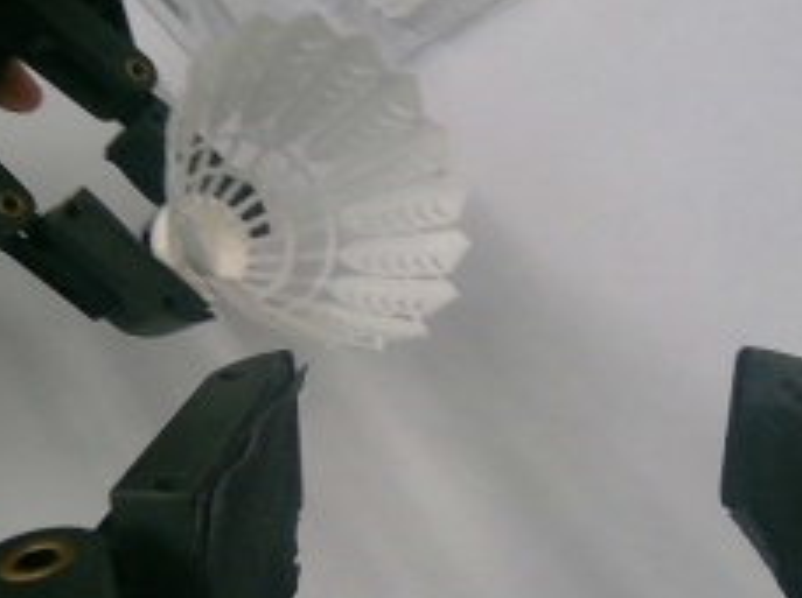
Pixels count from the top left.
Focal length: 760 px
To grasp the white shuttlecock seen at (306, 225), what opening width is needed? I'd put it at 6.6 centimetres.
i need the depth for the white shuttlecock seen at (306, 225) Approximately 16.7 centimetres.
